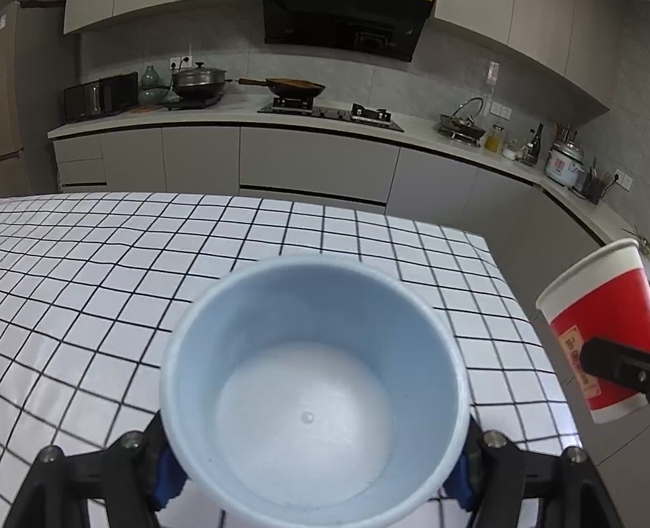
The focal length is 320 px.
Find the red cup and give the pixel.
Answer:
[602, 333]

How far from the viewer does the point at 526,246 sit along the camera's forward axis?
5.160 ft

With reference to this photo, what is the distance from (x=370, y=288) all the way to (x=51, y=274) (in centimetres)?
39.1

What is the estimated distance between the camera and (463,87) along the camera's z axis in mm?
1696

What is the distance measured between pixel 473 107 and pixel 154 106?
2.037 metres

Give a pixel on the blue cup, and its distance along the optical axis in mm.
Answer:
(314,396), 112 mm

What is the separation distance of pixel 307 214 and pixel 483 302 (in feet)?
0.880

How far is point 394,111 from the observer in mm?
1852

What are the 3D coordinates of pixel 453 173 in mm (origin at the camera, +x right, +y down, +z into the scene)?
(673, -483, 1509)

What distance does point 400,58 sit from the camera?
1.588 meters

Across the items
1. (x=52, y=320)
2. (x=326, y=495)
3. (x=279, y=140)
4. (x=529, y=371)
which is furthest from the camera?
(x=279, y=140)

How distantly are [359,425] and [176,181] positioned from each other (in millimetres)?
1779

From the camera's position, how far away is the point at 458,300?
1.137ft

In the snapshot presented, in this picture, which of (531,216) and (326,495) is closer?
(326,495)

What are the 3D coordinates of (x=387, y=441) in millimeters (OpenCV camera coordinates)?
(24, 65, 101)

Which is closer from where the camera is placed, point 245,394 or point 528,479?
point 528,479

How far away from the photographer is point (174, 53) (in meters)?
1.576

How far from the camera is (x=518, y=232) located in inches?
65.21

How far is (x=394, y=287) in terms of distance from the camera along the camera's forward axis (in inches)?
4.31
